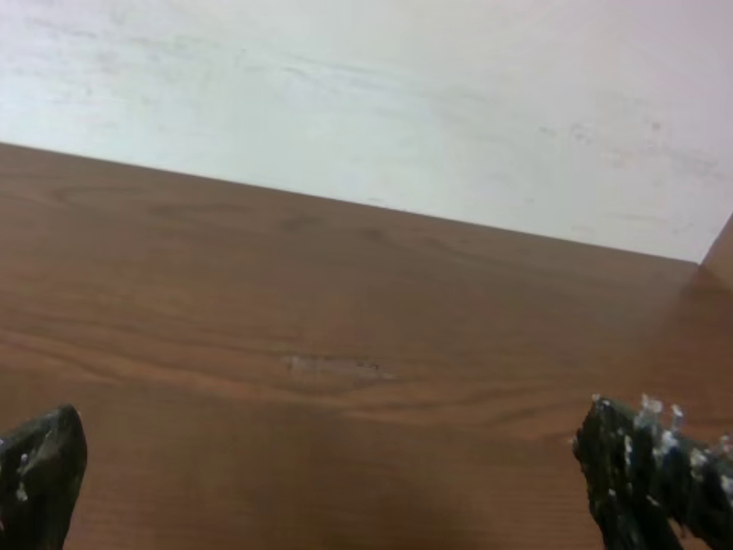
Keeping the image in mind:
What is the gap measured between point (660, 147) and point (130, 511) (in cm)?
66.7

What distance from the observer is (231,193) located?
0.567 m

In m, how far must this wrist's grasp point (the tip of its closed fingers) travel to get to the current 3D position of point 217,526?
0.187

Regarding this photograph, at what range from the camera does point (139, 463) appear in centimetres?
25.9

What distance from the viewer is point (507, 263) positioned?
1.886ft

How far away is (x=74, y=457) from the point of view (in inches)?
3.54

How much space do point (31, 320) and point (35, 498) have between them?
0.307 metres

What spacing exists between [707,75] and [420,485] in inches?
22.53

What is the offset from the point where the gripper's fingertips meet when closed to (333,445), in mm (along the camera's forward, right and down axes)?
(208, -12, 70)

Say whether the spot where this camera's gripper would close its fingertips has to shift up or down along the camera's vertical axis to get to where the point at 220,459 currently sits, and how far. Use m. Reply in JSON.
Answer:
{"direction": "down", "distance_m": 0.070}

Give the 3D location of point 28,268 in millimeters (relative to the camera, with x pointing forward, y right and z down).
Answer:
(371, -270, -5)

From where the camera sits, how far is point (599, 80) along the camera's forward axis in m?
0.579

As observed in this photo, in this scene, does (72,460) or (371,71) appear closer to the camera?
(72,460)

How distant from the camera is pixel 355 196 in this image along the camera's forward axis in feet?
2.051

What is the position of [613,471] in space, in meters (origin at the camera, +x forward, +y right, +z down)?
(0.084, 0.040, 0.032)

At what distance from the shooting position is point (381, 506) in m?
0.276

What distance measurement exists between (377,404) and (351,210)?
31.2 centimetres

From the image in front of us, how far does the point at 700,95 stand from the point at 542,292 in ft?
1.001

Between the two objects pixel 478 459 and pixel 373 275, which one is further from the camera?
pixel 373 275

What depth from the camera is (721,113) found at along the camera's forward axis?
61.0cm

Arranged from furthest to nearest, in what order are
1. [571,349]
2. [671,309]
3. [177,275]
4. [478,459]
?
[671,309] → [571,349] → [177,275] → [478,459]

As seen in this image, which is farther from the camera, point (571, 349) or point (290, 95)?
point (290, 95)

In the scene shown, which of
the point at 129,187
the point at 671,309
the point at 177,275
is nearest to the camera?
the point at 177,275

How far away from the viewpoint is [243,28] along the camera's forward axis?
1.697ft

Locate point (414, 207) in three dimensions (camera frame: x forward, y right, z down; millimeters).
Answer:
(639, 60, -86)

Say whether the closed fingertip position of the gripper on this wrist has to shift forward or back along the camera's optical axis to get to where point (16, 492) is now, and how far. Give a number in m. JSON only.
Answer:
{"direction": "back", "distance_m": 0.022}

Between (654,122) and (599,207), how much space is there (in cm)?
11.2
